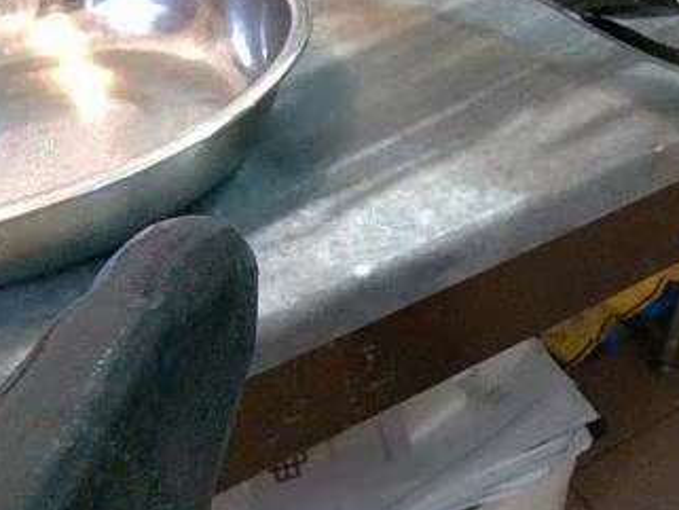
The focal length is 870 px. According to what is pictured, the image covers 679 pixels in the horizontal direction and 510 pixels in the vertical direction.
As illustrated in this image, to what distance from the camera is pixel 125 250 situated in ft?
0.299

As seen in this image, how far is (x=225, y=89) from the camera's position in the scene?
25.8cm

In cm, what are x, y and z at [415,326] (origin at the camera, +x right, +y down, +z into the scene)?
(2.0, 1.8, 22.3)

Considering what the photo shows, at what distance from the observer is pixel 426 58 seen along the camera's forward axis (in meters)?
0.273

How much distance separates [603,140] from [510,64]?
50 millimetres

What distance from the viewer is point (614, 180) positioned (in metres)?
0.222

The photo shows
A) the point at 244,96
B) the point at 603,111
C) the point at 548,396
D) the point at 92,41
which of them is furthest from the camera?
the point at 548,396

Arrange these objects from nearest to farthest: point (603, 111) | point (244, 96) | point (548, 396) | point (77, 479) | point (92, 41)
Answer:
point (77, 479), point (244, 96), point (603, 111), point (92, 41), point (548, 396)

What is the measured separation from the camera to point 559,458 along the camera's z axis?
0.730 metres

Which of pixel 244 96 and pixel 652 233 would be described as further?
pixel 652 233

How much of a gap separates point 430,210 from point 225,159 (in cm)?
5.1

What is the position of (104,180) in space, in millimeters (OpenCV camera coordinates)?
(-46, -15, 180)

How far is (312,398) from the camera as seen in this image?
0.219m

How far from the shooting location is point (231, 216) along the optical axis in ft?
0.722

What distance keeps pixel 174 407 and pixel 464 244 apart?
0.137 metres

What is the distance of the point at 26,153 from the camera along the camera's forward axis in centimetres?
25.4

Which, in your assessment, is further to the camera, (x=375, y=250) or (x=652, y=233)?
(x=652, y=233)

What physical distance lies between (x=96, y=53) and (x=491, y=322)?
0.149 metres

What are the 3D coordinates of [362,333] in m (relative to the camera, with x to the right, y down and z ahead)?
(0.006, 0.019, 0.212)

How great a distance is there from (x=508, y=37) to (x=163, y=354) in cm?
22.8

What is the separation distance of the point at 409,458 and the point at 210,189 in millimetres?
529

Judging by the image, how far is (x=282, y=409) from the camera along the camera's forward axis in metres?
0.215

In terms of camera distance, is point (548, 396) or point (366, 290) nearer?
point (366, 290)
